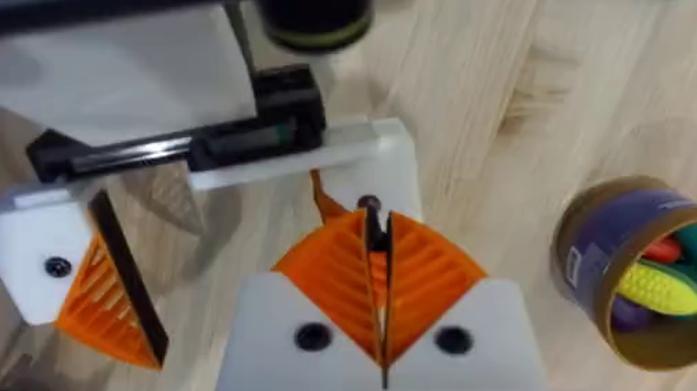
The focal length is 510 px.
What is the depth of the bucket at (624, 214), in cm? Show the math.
Physical size ≈ 13.4 cm
Edge pixels: (616, 352), (691, 202)
Size in the image = √((691 - 616)² + (352 - 202)²) = 168 px
Distance from the camera = focal length × physical size / size in the image = 510 × 13.4 / 168 = 40.7 cm
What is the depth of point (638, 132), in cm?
43.2
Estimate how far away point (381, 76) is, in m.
0.375
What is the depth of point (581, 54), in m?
0.395
